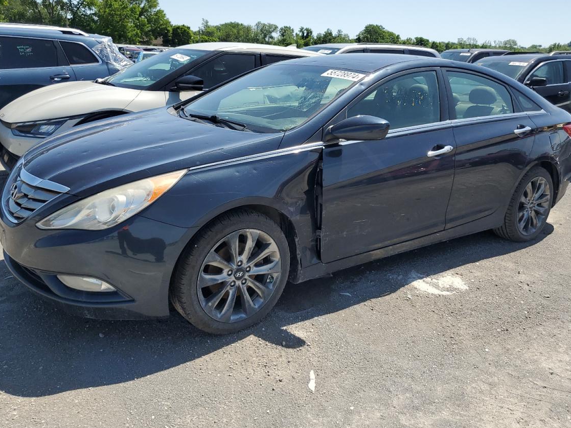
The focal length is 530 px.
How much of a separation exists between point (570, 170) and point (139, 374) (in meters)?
4.41

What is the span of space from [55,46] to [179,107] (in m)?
4.57

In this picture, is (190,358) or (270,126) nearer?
(190,358)

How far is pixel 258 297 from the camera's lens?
3.29 meters

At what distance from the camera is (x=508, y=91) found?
15.2ft

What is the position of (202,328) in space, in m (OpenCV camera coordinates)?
(-0.47, 0.65, 3.08)

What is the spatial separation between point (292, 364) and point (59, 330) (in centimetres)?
138

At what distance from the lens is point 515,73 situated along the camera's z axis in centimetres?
975

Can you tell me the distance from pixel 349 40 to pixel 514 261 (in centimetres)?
7529

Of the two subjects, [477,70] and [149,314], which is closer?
[149,314]

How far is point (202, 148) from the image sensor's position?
3157 mm

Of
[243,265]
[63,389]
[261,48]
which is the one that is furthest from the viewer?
[261,48]

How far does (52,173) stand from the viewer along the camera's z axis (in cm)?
307

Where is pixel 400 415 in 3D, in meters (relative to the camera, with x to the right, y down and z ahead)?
(0.56, 0.98, 2.60)

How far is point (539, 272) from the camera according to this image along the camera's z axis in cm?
435

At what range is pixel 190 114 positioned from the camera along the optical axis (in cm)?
402

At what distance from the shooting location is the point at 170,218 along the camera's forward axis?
2805 millimetres

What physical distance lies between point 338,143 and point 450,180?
3.55ft

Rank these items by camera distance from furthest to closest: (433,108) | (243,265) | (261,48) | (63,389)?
(261,48), (433,108), (243,265), (63,389)

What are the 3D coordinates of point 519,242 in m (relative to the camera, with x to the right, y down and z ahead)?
(2.19, 0.26, 4.95)

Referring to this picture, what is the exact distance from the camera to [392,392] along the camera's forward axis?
2.77 meters

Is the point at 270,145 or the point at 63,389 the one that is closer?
the point at 63,389

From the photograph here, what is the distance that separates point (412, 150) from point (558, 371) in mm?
1668
